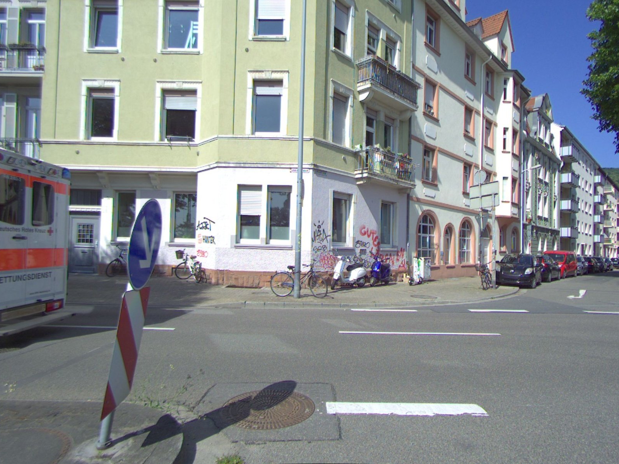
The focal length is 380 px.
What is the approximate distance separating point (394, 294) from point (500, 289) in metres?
4.93

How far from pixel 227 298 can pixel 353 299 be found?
343 cm

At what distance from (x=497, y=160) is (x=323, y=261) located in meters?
18.4

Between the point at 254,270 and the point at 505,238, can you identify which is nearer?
the point at 254,270

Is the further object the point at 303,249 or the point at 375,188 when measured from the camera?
the point at 375,188

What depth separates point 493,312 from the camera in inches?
358

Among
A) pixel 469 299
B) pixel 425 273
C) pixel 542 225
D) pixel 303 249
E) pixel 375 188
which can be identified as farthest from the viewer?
pixel 542 225

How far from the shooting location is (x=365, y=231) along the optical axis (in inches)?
617

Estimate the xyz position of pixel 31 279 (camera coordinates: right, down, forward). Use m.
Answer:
(-3.65, 0.60, 5.19)

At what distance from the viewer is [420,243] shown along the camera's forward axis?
63.6 ft

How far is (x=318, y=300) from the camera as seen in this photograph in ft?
33.7

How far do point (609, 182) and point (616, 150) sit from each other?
5686 cm

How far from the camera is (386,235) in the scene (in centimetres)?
1739

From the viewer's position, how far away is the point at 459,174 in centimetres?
2220

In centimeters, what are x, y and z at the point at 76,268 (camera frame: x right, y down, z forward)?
(-309, 46, 521)

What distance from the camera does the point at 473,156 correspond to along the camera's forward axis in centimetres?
2361

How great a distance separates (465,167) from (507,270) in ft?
27.8

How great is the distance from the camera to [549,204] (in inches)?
1482

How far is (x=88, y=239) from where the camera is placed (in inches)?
205

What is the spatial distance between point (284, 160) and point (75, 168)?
8977 mm

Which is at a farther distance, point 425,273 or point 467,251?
point 467,251

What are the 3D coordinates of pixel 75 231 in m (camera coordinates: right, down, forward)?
(-3.00, 0.00, 5.02)

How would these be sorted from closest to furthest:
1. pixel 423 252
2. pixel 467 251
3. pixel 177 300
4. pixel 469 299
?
pixel 177 300 < pixel 469 299 < pixel 423 252 < pixel 467 251
